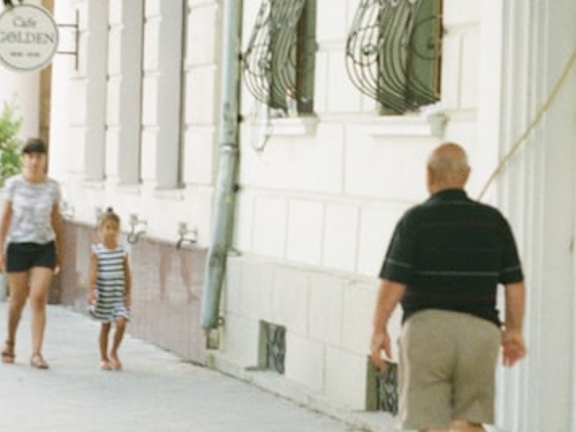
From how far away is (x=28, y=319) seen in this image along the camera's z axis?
22149 mm

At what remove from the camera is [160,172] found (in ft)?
67.0

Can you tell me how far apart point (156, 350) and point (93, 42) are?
569cm

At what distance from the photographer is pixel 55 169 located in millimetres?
25226

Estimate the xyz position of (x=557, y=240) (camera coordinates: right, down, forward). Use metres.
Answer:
(1.41, 0.13, 11.95)

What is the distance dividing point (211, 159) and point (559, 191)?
6743 mm

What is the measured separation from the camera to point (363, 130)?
14436 millimetres

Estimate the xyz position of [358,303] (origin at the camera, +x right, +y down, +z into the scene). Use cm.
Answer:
(44, 54, 1415)

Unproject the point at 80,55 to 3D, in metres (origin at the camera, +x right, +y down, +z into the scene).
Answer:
(-2.26, -1.74, 24.54)

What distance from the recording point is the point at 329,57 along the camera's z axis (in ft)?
50.1

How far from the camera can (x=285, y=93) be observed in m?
16.3

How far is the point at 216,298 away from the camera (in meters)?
17.4

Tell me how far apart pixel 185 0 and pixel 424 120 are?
25.9 ft

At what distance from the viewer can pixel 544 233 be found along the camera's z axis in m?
11.9

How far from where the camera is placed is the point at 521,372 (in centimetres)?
1189
